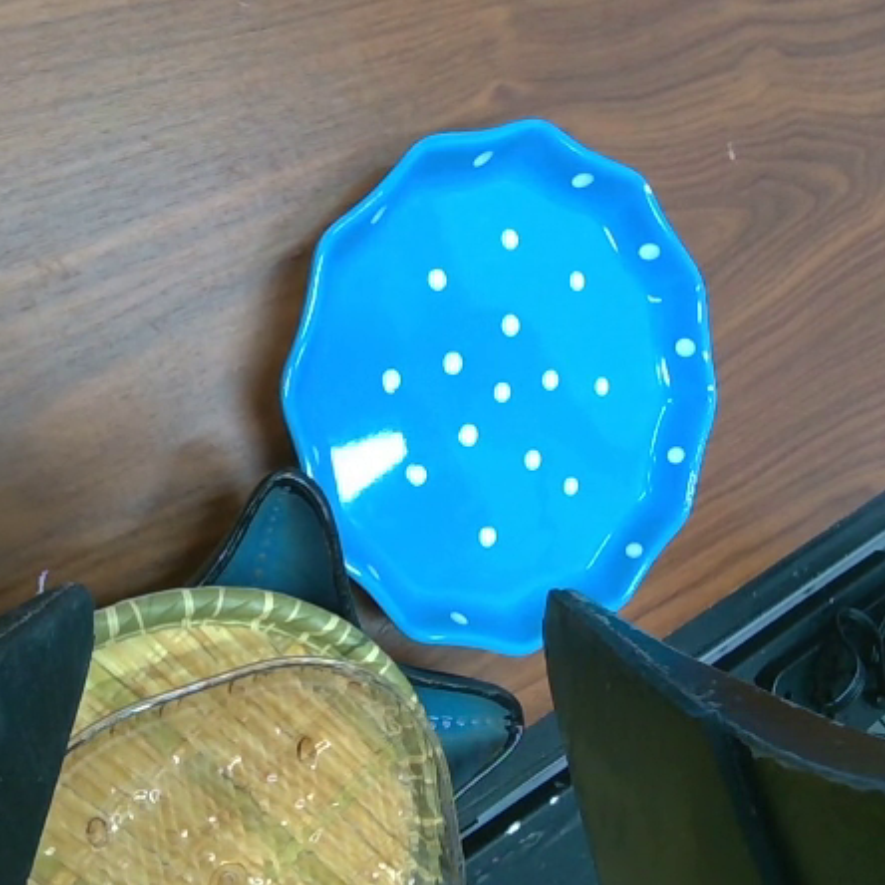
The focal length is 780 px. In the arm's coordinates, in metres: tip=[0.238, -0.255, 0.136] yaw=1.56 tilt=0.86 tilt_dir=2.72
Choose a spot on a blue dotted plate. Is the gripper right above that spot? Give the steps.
Blue dotted plate: at (499, 389)
Going straight down, the gripper lands at: (173, 525)
Gap right in the image ~ 0.124 m
Gap up in the image ~ 0.048 m
Image right, in the arm's axes = (cos(yaw), sin(yaw)) = (cos(1.56), sin(1.56)) = (0.011, 1.000)
Image up, in the arm's axes = (-sin(yaw), cos(yaw)) = (-1.000, 0.011)
Move = gap right * image right + gap up * image up = 0.124 * (0.011, 1.000) + 0.048 * (-1.000, 0.011) = (-0.047, 0.125) m
Target = tip + move = (0.238, -0.255) + (-0.047, 0.125) = (0.191, -0.130) m
Length of the move = sqrt((-0.047)**2 + 0.125**2) = 0.134 m
Lined up (within 0.02 m)? 0.134 >= 0.02, so no
